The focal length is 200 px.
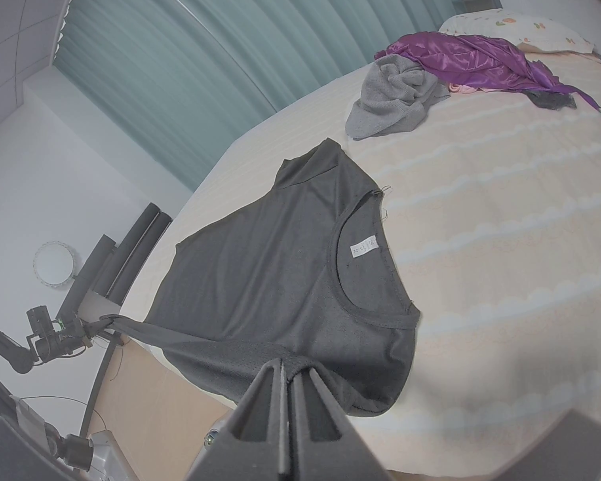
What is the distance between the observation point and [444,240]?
186 mm

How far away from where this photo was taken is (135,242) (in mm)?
1834

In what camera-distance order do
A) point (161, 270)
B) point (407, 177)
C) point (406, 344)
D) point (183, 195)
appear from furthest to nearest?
point (183, 195)
point (161, 270)
point (407, 177)
point (406, 344)

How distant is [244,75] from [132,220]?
1923 mm

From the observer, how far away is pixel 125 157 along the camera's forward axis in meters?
1.80

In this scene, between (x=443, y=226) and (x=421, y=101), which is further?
(x=421, y=101)

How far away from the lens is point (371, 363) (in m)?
0.15

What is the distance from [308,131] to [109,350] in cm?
290.1

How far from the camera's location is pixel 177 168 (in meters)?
2.25

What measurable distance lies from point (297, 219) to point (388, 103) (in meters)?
0.27

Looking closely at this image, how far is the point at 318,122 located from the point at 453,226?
22.73 inches

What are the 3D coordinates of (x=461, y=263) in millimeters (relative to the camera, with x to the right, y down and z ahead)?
(150, 18, 163)

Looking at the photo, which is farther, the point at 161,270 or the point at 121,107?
the point at 121,107

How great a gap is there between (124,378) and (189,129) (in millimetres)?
2588

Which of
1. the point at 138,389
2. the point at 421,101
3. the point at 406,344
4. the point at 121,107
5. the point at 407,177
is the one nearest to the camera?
the point at 406,344

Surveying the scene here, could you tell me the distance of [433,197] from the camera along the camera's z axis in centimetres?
22.2

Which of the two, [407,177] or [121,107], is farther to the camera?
[121,107]

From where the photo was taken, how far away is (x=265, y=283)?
0.913 ft

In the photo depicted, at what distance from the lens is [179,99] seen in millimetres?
1532

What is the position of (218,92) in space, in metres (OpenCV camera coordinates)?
(-0.666, -1.282, 1.459)

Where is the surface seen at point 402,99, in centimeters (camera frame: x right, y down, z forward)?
(18.9, -25.8, 31.6)

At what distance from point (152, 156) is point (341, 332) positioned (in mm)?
2942

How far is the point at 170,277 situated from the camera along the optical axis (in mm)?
511
